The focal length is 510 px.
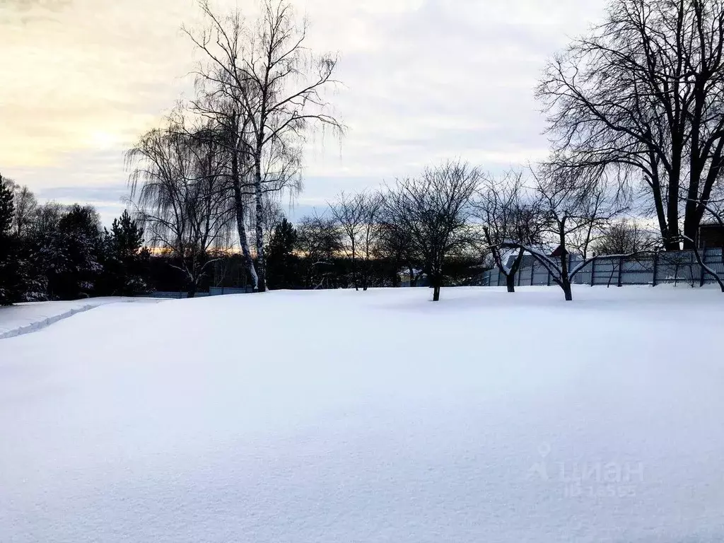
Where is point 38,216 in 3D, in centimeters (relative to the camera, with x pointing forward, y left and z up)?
(5569, 3557, 602)

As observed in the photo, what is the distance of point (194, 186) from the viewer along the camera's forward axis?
21.1m

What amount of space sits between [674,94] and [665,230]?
4.48m

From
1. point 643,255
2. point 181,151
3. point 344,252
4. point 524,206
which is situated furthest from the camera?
point 344,252

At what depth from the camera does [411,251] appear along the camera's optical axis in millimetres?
19219

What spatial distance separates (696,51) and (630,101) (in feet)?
7.80

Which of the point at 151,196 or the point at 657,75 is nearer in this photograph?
the point at 657,75

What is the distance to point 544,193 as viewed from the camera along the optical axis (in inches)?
672

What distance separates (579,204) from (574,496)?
15045 mm

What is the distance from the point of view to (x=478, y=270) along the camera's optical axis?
39875 millimetres

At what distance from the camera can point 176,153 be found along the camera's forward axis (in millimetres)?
23719

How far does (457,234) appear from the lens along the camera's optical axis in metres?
20.2

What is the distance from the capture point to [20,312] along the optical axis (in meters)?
14.6

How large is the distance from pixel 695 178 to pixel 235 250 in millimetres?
29993

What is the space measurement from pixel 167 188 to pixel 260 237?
7251 millimetres

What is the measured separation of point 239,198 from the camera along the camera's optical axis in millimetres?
18656

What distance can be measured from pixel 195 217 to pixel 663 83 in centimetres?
1854

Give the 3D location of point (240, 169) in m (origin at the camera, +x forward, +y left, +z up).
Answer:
(19.06, 4.59, 3.85)

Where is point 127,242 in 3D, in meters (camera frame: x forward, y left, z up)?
(30.20, 13.98, 1.75)

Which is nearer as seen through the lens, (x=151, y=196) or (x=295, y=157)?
(x=295, y=157)

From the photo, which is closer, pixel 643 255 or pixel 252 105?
pixel 643 255

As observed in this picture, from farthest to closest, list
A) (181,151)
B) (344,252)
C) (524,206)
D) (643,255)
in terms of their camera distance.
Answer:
(344,252), (181,151), (524,206), (643,255)

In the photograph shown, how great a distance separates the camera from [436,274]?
1580 cm
